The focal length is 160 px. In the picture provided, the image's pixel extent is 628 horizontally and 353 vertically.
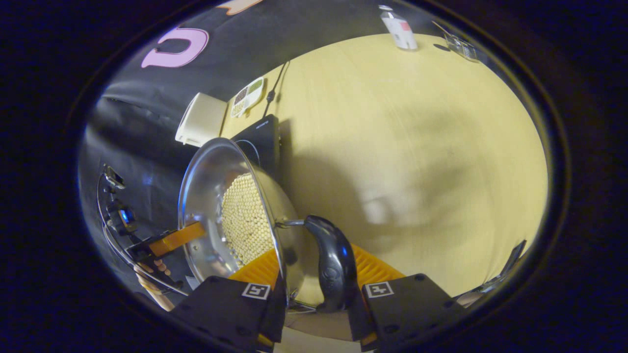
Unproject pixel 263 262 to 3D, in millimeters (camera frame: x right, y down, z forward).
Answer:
(-36, 66, 95)

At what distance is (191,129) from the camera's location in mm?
387

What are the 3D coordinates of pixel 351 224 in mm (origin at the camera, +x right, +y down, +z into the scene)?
(56, 76, 226)

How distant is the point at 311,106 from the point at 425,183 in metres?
0.277

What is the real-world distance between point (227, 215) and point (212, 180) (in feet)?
0.229

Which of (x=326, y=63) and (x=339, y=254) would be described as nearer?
(x=339, y=254)

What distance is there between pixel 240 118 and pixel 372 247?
0.542 meters

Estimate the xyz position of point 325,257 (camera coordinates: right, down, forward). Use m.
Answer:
(0.006, 0.049, 0.080)

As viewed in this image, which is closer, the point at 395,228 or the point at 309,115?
the point at 395,228

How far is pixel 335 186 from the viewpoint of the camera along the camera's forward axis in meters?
0.252

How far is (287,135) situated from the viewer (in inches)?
12.81

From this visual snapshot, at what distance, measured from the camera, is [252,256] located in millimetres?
197

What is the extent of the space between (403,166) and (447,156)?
77 mm

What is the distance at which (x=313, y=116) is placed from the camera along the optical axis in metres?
0.299

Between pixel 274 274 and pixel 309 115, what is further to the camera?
pixel 309 115

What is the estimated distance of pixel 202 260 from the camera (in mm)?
193

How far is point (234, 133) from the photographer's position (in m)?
0.448

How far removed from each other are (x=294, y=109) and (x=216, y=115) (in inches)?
15.35

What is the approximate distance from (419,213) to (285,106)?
38.2cm

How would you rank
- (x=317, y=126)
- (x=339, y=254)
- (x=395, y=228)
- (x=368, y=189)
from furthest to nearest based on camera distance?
(x=317, y=126) → (x=368, y=189) → (x=395, y=228) → (x=339, y=254)

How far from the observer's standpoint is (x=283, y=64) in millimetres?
413

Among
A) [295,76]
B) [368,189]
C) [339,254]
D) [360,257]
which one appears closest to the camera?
[339,254]

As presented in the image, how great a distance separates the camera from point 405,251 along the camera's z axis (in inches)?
6.94
